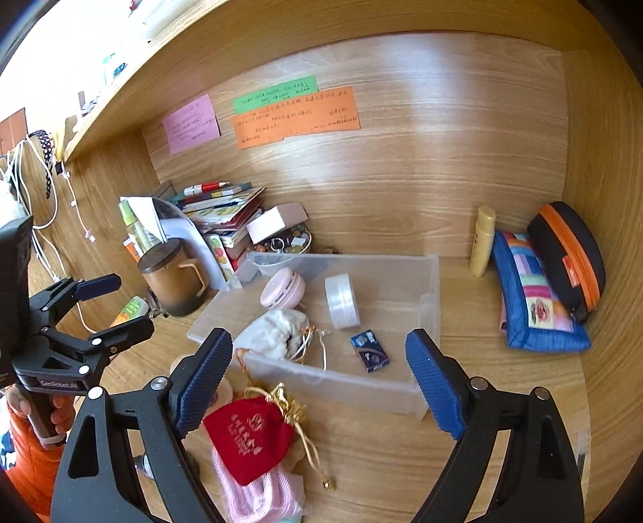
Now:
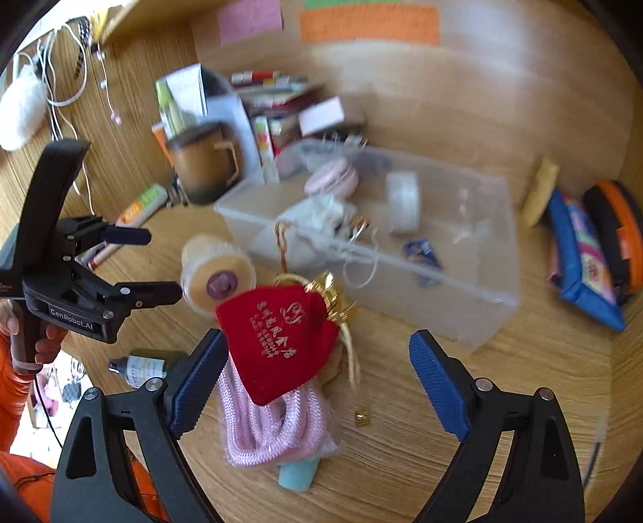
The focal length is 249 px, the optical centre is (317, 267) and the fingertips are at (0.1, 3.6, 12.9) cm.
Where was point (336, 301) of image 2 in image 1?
[289, 407]
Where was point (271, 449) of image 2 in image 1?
[258, 514]
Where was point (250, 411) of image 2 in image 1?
[239, 490]
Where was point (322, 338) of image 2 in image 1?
[281, 438]
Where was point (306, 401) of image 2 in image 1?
[278, 480]
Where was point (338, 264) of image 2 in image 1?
[291, 373]
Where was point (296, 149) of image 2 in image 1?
[250, 260]
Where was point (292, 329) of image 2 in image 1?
[257, 434]
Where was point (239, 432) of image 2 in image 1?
[236, 503]
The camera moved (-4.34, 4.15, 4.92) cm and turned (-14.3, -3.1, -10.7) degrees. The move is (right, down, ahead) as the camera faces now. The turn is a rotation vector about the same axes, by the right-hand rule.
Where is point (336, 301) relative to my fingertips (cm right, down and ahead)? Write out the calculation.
In image 1: (289, 407)
Lens distortion: too large to triangulate
Depth ≈ 16.3 cm
Right of the camera = (x − centre x) × depth / focal length = (336 − 317) × 16.3 / 249 = 1.2 cm
Down from the camera = (y − centre y) × depth / focal length = (301 − 267) × 16.3 / 249 = 2.2 cm
Offset = (right, down, depth) − fingertips = (1.2, 2.2, 16.3) − (0.1, 3.6, 12.9) = (1.1, -1.4, 3.4) cm
Between the fingers? no
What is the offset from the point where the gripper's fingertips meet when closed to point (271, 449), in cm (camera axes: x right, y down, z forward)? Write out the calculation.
In image 1: (258, 514)
Lens distortion: too large to triangulate
Depth ≈ 11.0 cm
Right of the camera ≈ -2.5 cm
Down from the camera ≈ 10.2 cm
Offset = (right, down, depth) − fingertips = (-2.5, 10.2, 11.0) − (0.1, 3.6, 12.9) = (-2.6, 6.6, -1.9) cm
Between the fingers? no
